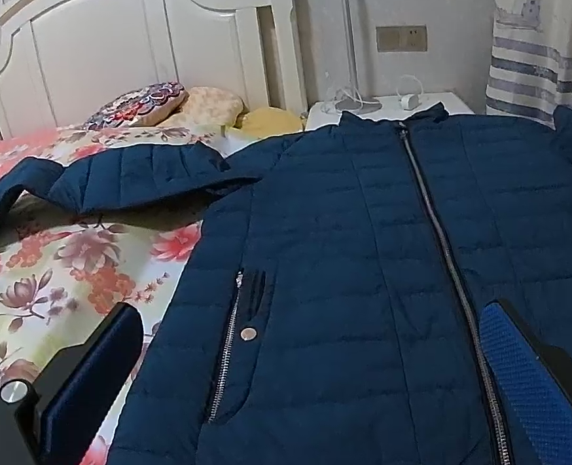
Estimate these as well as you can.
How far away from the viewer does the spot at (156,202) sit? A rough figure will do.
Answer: Estimated at 485 mm.
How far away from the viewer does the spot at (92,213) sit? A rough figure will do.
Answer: Estimated at 479 mm.
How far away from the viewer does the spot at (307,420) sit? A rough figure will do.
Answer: Estimated at 248 mm.
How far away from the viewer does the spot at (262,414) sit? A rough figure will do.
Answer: Estimated at 257 mm.
